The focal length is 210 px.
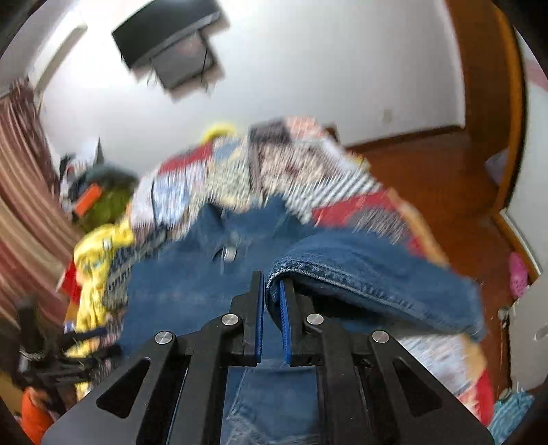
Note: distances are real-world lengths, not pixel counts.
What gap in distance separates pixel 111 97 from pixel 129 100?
0.606 ft

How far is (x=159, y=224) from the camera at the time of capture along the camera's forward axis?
2.068ft

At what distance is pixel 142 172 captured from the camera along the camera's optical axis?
150.9cm

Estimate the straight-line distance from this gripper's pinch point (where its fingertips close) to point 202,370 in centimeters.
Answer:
7.9

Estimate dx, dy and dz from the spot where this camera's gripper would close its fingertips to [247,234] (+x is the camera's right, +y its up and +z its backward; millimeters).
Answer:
(-36, 23, -236)

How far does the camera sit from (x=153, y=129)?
1.271 meters

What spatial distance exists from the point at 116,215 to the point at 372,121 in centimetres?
208.4

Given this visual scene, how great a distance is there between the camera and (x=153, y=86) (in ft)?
3.434

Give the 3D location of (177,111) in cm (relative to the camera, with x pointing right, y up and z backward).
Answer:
(-62.2, 79.9, -120.7)

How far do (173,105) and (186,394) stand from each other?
155.8 centimetres

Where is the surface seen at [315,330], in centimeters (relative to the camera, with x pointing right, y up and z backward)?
(1.8, -4.0, -7.3)

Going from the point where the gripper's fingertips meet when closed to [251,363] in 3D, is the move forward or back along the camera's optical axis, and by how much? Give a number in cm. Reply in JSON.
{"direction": "back", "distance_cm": 6.2}

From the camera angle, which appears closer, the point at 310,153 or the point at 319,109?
the point at 310,153

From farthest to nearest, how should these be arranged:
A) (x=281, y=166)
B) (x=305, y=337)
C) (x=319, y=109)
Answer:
1. (x=319, y=109)
2. (x=281, y=166)
3. (x=305, y=337)

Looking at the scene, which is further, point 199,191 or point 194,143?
point 194,143

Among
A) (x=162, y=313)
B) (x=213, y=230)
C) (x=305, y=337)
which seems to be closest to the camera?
(x=305, y=337)

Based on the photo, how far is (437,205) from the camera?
86.9 centimetres

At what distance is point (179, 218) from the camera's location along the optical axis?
0.626 meters

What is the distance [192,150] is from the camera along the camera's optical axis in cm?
76.6

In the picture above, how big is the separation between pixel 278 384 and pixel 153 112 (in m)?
1.625

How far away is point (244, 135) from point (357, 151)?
3.586 ft

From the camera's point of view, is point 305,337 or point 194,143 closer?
point 305,337

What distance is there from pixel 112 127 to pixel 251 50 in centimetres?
118.9

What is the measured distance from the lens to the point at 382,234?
0.283 m

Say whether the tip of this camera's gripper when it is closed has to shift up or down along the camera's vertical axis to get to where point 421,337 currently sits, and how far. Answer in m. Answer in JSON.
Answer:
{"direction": "down", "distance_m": 0.082}

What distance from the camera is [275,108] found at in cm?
124.1

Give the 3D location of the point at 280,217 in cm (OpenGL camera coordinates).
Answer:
(2.3, 1.7, -35.9)
